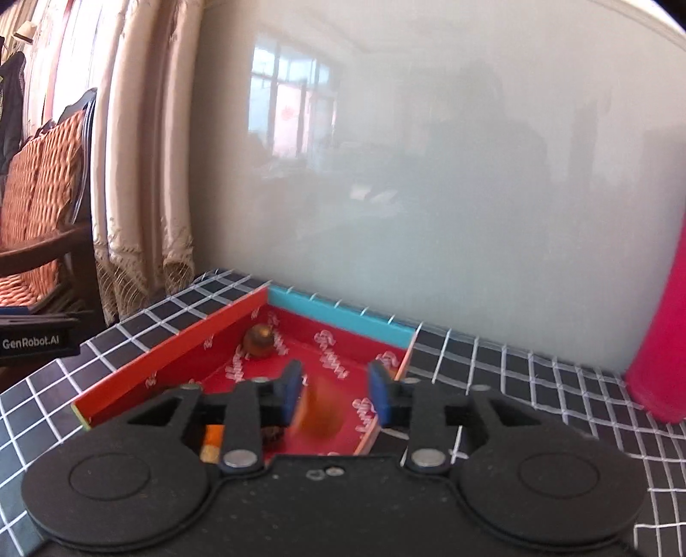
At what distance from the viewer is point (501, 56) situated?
28.5 cm

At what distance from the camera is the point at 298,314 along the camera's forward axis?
0.337 meters

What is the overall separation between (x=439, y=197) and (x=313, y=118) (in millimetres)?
220

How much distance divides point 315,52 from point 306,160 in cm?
17.9

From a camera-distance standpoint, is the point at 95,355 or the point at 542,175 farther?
the point at 542,175

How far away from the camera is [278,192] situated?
0.493m

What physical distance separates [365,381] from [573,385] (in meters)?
0.268

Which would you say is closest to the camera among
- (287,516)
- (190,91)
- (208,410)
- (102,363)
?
(287,516)

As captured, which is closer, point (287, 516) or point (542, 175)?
point (287, 516)

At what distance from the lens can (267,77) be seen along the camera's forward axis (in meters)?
0.429

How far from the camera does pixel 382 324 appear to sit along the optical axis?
0.297 m

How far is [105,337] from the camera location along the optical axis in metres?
0.302

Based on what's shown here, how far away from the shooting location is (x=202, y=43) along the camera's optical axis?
0.446 metres

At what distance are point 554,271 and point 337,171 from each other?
0.335 meters

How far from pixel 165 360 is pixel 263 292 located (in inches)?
5.32

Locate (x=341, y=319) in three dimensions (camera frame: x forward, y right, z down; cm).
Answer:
(31.7, 0.6, 2.8)

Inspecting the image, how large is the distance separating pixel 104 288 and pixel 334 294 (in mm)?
450

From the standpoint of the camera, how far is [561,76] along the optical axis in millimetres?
258

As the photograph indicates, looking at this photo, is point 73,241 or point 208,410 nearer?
point 208,410

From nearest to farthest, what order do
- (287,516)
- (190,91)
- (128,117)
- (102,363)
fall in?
(287,516) → (102,363) → (128,117) → (190,91)

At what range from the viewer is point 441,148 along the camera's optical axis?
36.9 centimetres

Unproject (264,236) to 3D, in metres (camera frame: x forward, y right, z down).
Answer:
(0.532, -0.122, -0.095)

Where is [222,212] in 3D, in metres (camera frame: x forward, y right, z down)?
(0.554, -0.210, -0.147)
